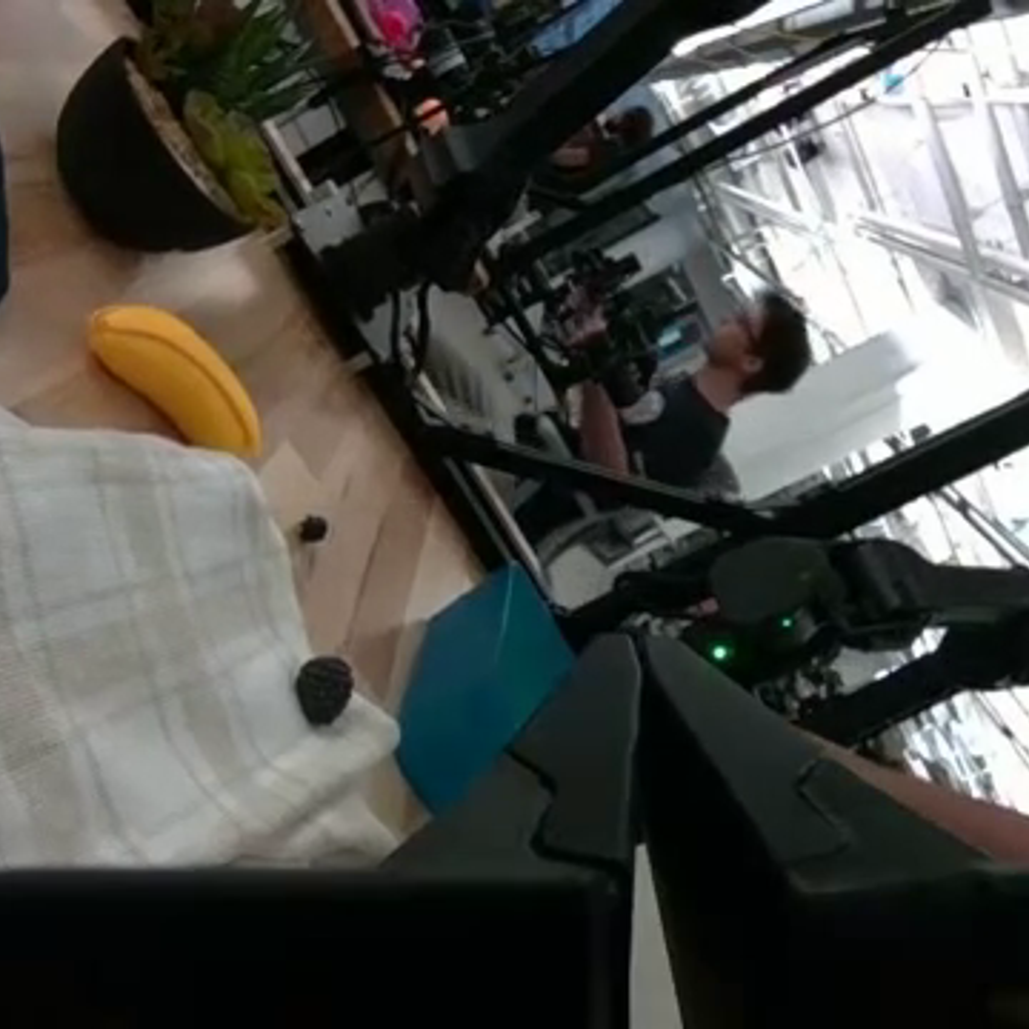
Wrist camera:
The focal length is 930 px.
If the banana were pushed sideways toward the image's nearest edge, would it go left or right? Answer: left
If the robot shifts sideways to the camera's left, does it go toward or away from the banana? Answer: toward
